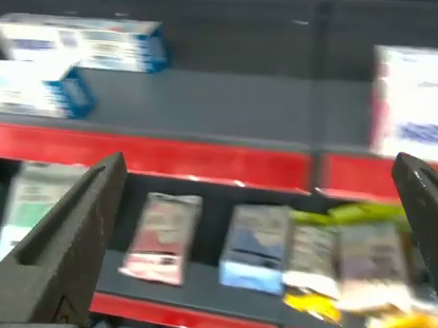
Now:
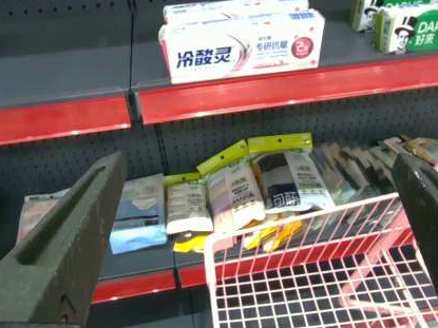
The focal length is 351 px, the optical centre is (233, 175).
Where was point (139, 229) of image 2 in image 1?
[256, 268]
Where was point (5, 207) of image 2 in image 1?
[132, 197]
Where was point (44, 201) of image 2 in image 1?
[168, 203]
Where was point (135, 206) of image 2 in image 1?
[257, 239]
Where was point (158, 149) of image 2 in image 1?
hidden
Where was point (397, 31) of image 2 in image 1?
out of view
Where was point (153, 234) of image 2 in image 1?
[269, 278]
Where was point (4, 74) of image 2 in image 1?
[179, 93]
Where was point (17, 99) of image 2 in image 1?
[190, 132]
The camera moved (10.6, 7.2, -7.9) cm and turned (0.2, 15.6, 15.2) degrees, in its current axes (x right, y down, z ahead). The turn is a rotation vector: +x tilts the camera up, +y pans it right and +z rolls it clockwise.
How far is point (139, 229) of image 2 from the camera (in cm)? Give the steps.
In image 1: (256, 268)
Lens distortion: small
With the camera's turn undone = (256, 268) rotated by (-0.2, -15.6, -15.2) degrees = (185, 274)
Shift in x = 185 - 139 = 46 px
Pixels from centre = 185 - 233 = -48 px
Depth = (focal length * move right - pixels from centre * move ahead) / shift = (351 * 10.6 - (-48) * (-7.9)) / 46 = (3720.6 - 379.2) / 46 = 3341.4 / 46 = 72.6 cm
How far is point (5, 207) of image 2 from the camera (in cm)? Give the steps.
In image 1: (132, 197)
Lens distortion: small
With the camera's turn undone = (132, 197) rotated by (-0.2, -15.6, -15.2) degrees = (29, 244)
Shift in y = 244 - 207 = 37 px
Pixels from centre = 244 - 175 = 69 px
Depth = (focal length * move down - pixels from centre * move ahead) / shift = (351 * 7.2 - 69 * (-7.9)) / 37 = (2527.2 - (-545.1)) / 37 = 3072.3 / 37 = 83.0 cm
